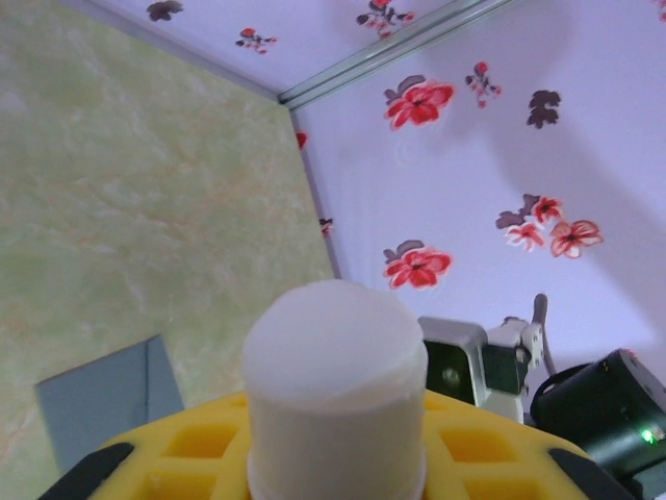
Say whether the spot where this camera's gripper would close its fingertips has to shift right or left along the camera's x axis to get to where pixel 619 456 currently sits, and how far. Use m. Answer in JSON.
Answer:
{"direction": "right", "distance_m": 0.154}

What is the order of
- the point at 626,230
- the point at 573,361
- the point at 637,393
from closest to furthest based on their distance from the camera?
1. the point at 637,393
2. the point at 626,230
3. the point at 573,361

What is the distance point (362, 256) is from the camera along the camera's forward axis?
2.464 feet

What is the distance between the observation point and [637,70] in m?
0.562

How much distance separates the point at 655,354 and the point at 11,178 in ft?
2.548

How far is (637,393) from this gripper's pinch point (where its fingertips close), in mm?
208

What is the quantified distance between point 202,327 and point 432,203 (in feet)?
1.429

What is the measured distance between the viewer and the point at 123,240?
0.371 meters

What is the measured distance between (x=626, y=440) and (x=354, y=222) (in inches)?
22.47

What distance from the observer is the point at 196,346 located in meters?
0.411

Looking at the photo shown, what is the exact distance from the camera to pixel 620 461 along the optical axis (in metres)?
0.221

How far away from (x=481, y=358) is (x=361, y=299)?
16.2 centimetres

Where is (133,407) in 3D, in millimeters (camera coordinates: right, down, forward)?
(-165, 130, 335)

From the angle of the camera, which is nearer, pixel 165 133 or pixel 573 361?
pixel 165 133

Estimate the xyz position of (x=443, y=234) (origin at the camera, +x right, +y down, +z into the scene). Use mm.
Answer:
(186, -25, 688)

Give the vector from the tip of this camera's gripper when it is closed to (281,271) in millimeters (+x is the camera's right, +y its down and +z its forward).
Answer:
(-75, 1, 489)

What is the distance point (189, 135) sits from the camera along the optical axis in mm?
489

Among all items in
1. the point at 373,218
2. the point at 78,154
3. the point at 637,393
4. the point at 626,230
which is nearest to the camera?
the point at 637,393

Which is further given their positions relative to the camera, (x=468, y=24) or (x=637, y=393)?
(x=468, y=24)

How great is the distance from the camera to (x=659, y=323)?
57.2cm

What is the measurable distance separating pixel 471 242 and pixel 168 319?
1.587ft

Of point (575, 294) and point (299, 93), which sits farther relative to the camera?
point (299, 93)

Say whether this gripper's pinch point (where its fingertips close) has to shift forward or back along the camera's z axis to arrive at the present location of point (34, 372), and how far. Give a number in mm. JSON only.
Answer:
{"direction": "forward", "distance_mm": 185}

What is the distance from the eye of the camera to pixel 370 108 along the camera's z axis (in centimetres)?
72.4

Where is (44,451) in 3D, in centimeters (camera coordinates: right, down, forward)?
(-19.5, 13.6, 27.4)

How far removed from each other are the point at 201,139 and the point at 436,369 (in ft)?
1.369

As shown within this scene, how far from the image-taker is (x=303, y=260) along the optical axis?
64.5cm
